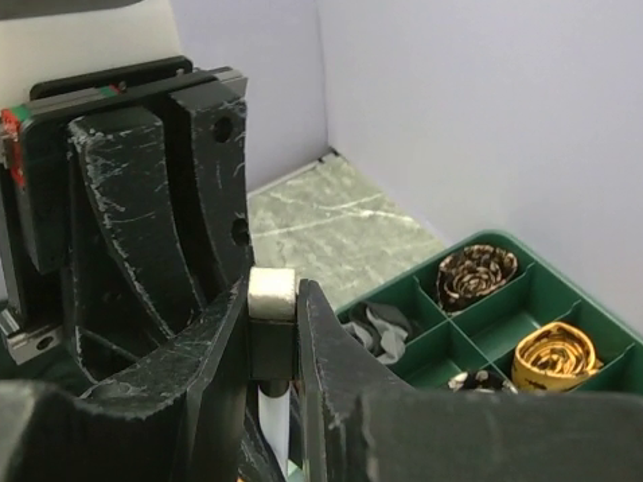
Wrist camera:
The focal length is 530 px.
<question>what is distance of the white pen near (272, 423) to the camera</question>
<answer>Roughly 15.9 centimeters.</answer>
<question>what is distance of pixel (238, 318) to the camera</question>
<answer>Roughly 11.5 centimeters.</answer>
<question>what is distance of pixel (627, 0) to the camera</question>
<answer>Roughly 37.1 centimeters.</answer>
